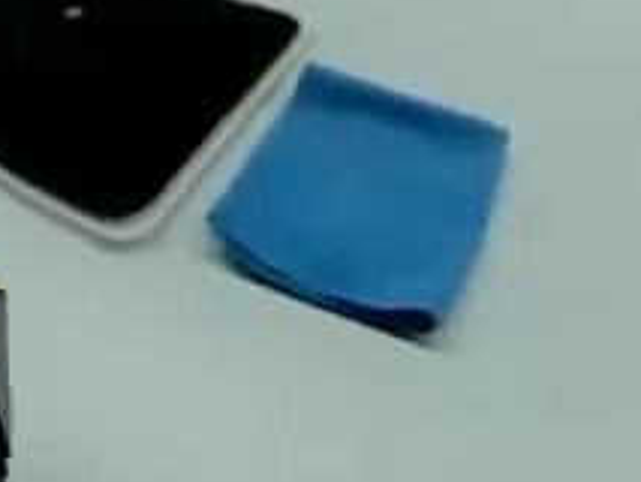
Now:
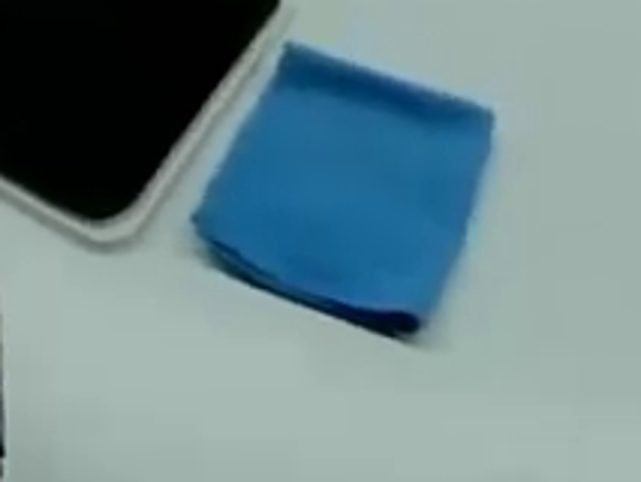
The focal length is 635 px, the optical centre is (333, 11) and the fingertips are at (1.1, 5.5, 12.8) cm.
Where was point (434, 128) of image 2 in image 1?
[449, 144]
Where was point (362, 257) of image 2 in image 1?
[376, 263]
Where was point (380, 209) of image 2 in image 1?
[395, 218]
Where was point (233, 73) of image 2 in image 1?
[252, 92]
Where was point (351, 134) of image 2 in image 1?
[367, 149]
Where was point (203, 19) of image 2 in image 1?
[222, 43]
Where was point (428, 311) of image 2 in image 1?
[445, 312]
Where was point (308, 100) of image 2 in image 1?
[326, 117]
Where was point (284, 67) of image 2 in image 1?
[304, 86]
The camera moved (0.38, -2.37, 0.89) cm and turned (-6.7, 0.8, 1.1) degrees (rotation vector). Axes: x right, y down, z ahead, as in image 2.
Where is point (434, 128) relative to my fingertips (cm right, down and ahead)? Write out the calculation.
Match in image 1: (449, 144)
Lens distortion: small
Without the rotation = (449, 144) rotated by (6.7, -0.8, -1.1) degrees = (440, 66)
Parallax in y = 66 − 128 = -62 px
Pixels from centre = 66 − 11 = 55 px
Depth = (focal length × move down − pixels from centre × move ahead) ÷ parallax = (635 × (-2.37) − 55 × 0.89) ÷ (-62) = (-1504.95 − 48.95) ÷ (-62) = -1553.9 ÷ (-62) = 25.1 cm
Right of the camera ≈ 4.1 cm
Down from the camera ≈ 4.7 cm
Offset = (right, down, depth) − fingertips = (4.1, 4.7, 25.1) − (1.1, 5.5, 12.8) = (3.0, -0.8, 12.3) cm
Between the fingers? no
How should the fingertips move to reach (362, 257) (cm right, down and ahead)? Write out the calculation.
Match in image 1: (376, 263)
Lens distortion: large, but it has little effect on this depth
Without the rotation = (376, 263) rotated by (6.7, -0.8, -1.1) degrees = (370, 180)
Parallax in y = 180 − 257 = -77 px
Pixels from centre = 180 − 11 = 169 px
Depth = (focal length × move down − pixels from centre × move ahead) ÷ parallax = (635 × (-2.37) − 169 × 0.89) ÷ (-77) = (-1504.95 − 150.41) ÷ (-77) = -1655.36 ÷ (-77) = 21.5 cm
Right of the camera ≈ 1.0 cm
Down from the camera ≈ 8.8 cm
Offset = (right, down, depth) − fingertips = (1.0, 8.8, 21.5) − (1.1, 5.5, 12.8) = (-0.1, 3.3, 8.7) cm
Between the fingers? no
